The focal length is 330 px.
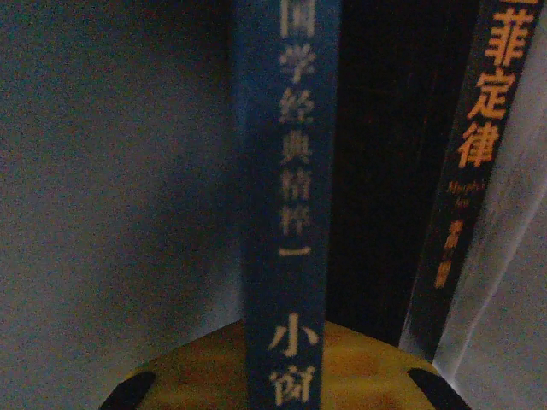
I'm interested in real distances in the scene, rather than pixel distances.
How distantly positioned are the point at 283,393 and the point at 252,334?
1.3 centimetres

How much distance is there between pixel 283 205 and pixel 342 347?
0.045 m

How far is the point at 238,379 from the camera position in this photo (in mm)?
60

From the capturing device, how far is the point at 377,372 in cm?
6.3

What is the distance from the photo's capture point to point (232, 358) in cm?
6.9

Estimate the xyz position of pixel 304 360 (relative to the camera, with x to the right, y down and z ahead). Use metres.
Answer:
(0.004, 0.023, 0.049)

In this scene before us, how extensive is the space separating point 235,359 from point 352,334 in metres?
0.028

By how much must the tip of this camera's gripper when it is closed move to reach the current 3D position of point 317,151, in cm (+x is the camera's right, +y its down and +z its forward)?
(0.4, -4.2, -5.2)

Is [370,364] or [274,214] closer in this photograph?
[274,214]

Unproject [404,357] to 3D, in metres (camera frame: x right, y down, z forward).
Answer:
(0.026, 0.031, 0.066)

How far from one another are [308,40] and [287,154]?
0.044 ft

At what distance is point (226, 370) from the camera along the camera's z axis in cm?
6.4

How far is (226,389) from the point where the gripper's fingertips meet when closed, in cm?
3.7

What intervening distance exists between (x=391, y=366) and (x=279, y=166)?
0.047 m

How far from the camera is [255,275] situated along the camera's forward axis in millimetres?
45

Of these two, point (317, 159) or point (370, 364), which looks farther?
point (370, 364)

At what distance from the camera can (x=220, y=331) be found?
0.080m

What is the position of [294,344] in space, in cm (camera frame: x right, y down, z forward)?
(0.3, 2.0, 4.8)

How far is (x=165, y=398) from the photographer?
0.186 feet

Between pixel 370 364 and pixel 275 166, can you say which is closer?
pixel 275 166

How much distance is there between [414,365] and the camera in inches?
2.50

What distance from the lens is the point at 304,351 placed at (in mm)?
48
